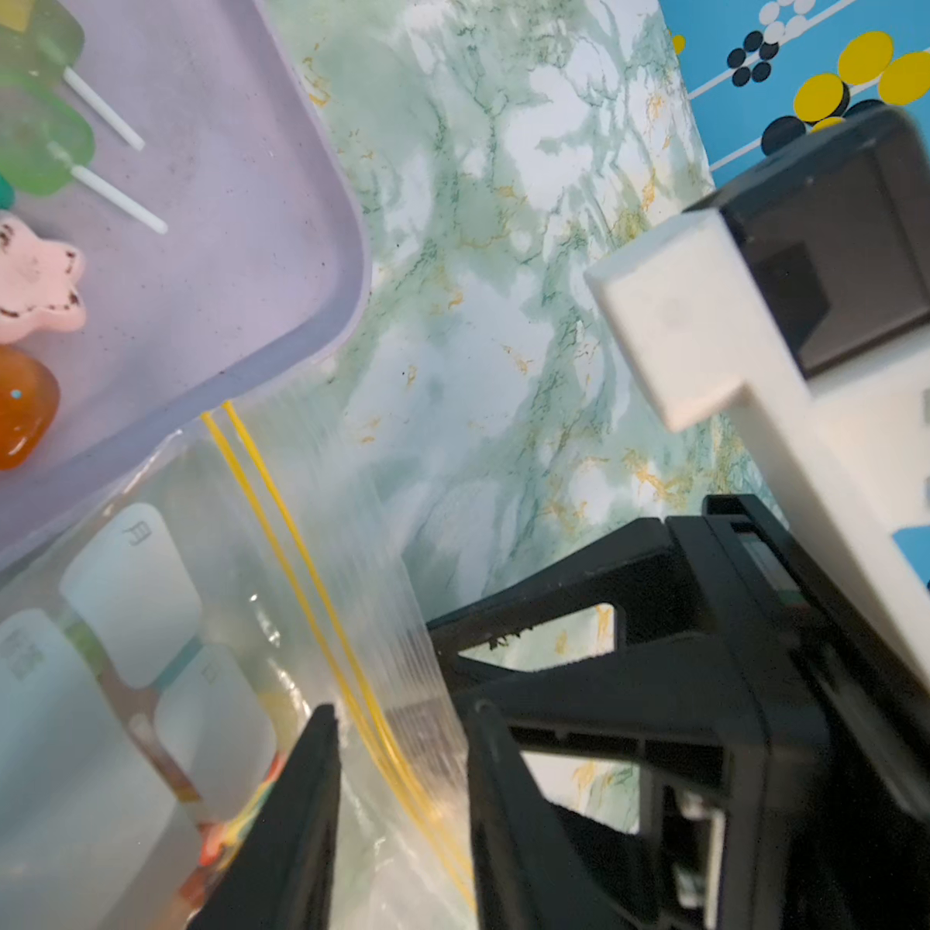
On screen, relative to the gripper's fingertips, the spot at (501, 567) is higher.
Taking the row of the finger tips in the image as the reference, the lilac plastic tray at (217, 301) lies above it.
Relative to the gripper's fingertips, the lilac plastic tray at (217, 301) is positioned 4.7 cm left, 5.6 cm up and 7.7 cm forward.
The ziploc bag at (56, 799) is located 5.3 cm from the end effector's fingertips.
